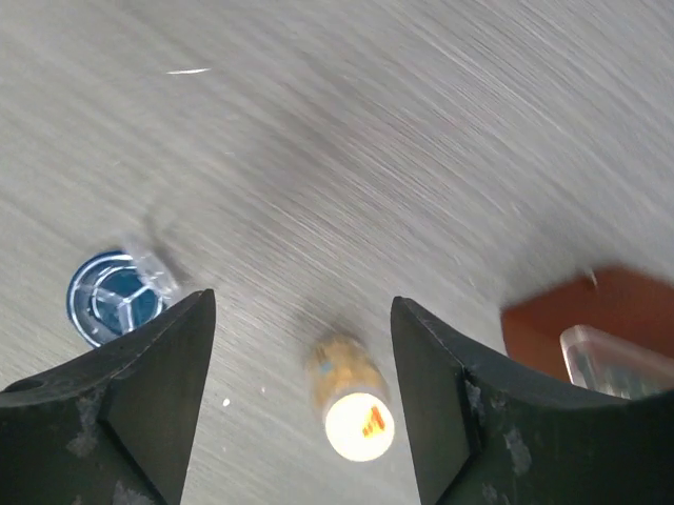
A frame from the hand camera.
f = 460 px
The side offset from the fingertips to the round bottle cap at (x=359, y=425) works out to 0.031 meters right.
